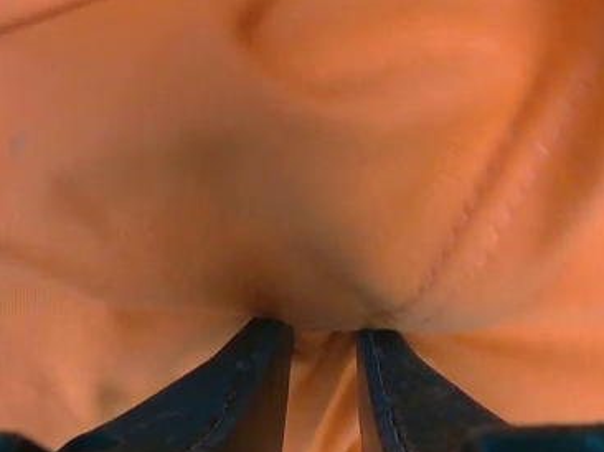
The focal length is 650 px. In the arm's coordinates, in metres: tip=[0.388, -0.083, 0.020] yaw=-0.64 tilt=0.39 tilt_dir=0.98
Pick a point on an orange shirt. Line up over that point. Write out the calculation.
Orange shirt: pixel (309, 88)
Spot straight below the gripper: (320, 315)
Gap right in the picture ≈ 0.000 m
Gap up in the picture ≈ 0.054 m
Picture right, in the arm's axes = (cos(yaw), sin(yaw)) = (cos(-0.64), sin(-0.64)) = (0.802, -0.597)
Picture up, in the arm's axes = (-sin(yaw), cos(yaw)) = (0.597, 0.802)
Move = gap right × picture right + gap up × picture up = 0.000 × (0.802, -0.597) + 0.054 × (0.597, 0.802) = (0.032, 0.043) m
Goal = tip + move = (0.388, -0.083) + (0.032, 0.043) = (0.420, -0.040) m
Length of the move = √(0.032² + 0.043²) = 0.054 m
Lined up before moving (within 0.02 m)? 0.054 ≥ 0.02, so no
